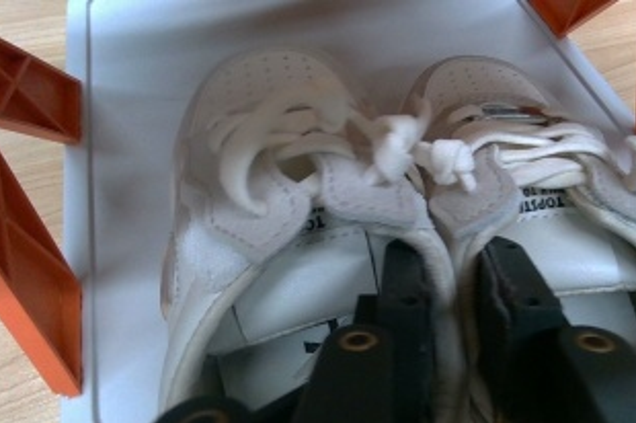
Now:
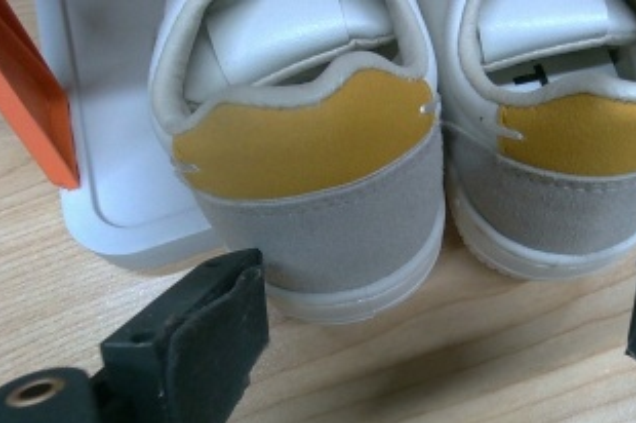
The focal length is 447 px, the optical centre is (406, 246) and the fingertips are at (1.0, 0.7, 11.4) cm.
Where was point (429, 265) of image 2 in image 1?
out of view
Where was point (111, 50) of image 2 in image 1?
[131, 232]
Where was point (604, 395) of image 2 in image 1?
out of view
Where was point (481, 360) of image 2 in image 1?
out of view
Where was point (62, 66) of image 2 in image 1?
[80, 252]
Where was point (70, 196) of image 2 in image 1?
[70, 404]
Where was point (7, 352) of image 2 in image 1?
out of view
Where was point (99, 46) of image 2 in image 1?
[119, 228]
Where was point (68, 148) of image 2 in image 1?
[74, 349]
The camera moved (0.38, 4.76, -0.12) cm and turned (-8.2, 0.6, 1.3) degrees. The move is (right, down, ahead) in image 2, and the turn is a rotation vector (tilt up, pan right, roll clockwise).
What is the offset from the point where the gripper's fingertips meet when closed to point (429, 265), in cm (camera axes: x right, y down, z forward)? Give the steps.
In image 1: out of view, so can't triangulate
Depth ≈ 10.7 cm
Right of the camera = (x − centre x) × depth / focal length = (429 − 406) × 10.7 / 447 = 0.6 cm
Down from the camera = (y − centre y) × depth / focal length = (265 − 246) × 10.7 / 447 = 0.5 cm
From the fingertips = (right, down, depth) − fingertips = (0.6, 0.5, 10.7) − (1.0, 0.7, 11.4) = (-0.4, -0.2, -0.7) cm
Is that point where the fingertips would close? yes
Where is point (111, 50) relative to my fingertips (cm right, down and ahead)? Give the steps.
In image 1: (131, 232)
Lens distortion: small
With the camera's turn undone = (131, 232) rotated by (8.2, -0.6, -1.3) degrees = (120, 173)
Disparity in y = 173 − 50 = 123 px
Pixels from centre = 173 − 246 = -73 px
Depth = (focal length × move down − pixels from centre × move ahead) / disparity = (447 × 4.76 − (-73) × (-0.12)) / 123 = (2127.72 − 8.76) / 123 = 2118.96 / 123 = 17.2 cm
Right of the camera ≈ -11.5 cm
Down from the camera ≈ -7.7 cm
From the fingertips = (right, down, depth) − fingertips = (-11.5, -7.7, 17.2) − (1.0, 0.7, 11.4) = (-12.5, -8.4, 5.8) cm
Is that point where the fingertips would close? no
